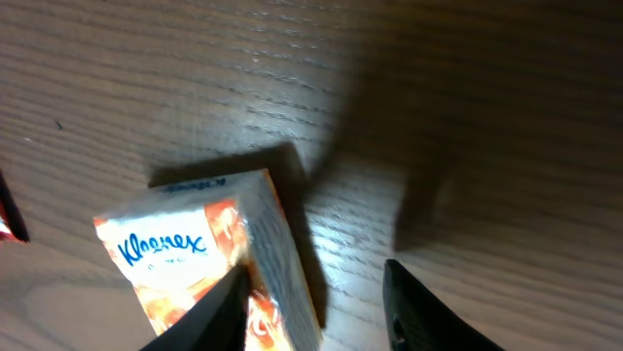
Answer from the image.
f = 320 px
> How do the spot at (191,205) and the spot at (322,235) compare, which is closer to the camera? Tell me briefly.
Should be the spot at (191,205).
> Depth reading at the spot at (406,94)? Answer in a sentence.
That's 86 mm.
> How much distance separates the camera from the spot at (511,66)? Answer in a sentence.
It's 78 mm away.
> What is the true 3D distance from the spot at (322,235) to the spot at (234,42)? Tell me briefly.
Somewhere around 67 mm.
> what is distance of the spot at (234,42) to the camera
Answer in a sentence.
Its depth is about 90 mm.
> I'd like the distance from the camera to the spot at (16,49). Answer in a sentence.
I'd say 106 mm.
> Quick one: depth of the spot at (377,269)? Tell me briefly.
Roughly 109 mm from the viewpoint.
